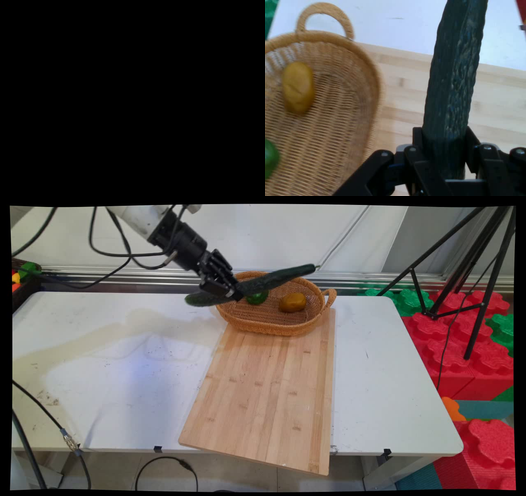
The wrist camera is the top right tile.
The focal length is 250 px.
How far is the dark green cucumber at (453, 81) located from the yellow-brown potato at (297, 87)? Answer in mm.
322 mm
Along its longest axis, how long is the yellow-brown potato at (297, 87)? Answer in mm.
90 mm
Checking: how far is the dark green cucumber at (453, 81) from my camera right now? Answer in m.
0.152 m
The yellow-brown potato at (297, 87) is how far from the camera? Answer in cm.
40.8 cm
